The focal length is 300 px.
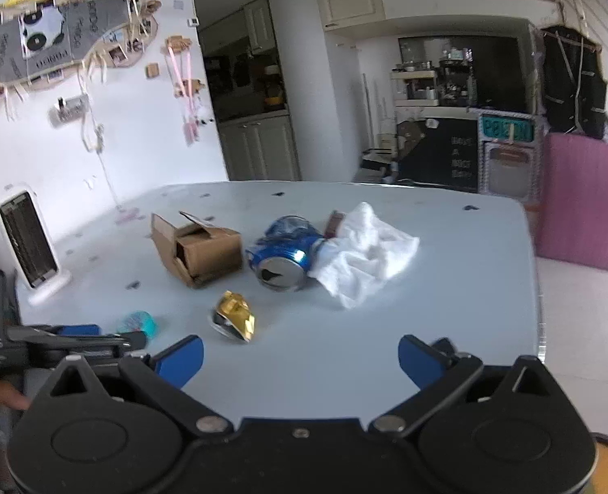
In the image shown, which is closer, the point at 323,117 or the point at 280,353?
the point at 280,353

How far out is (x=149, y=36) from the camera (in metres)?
0.950

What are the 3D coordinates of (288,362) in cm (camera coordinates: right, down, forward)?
(-1.4, 10.1, 25.2)

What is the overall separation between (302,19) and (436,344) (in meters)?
2.422

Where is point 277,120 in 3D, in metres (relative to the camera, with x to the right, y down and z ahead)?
(-0.232, -1.102, 2.475)

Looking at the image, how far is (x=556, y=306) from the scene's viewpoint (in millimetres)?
1122

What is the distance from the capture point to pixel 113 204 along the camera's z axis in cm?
101.5

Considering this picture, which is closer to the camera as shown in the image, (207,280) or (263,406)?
(263,406)

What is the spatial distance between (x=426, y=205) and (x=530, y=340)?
347 mm

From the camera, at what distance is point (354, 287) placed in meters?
0.312

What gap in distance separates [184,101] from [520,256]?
1.372m

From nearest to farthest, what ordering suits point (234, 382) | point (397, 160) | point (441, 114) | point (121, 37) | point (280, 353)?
point (234, 382) → point (280, 353) → point (121, 37) → point (441, 114) → point (397, 160)

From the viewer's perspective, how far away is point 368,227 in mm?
386

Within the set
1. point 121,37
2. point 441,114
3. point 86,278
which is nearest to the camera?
point 86,278

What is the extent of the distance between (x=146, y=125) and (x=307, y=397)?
4.093 feet

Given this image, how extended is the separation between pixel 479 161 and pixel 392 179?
2.353ft

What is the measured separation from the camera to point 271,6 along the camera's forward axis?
6.189 ft

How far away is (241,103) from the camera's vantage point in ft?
10.221

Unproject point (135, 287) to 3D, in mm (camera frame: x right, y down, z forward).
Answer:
(-266, 60, 423)

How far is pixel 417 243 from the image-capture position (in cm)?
38.2

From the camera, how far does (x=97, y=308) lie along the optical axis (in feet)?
1.263

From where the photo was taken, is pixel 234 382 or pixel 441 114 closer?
pixel 234 382

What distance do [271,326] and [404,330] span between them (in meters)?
0.132
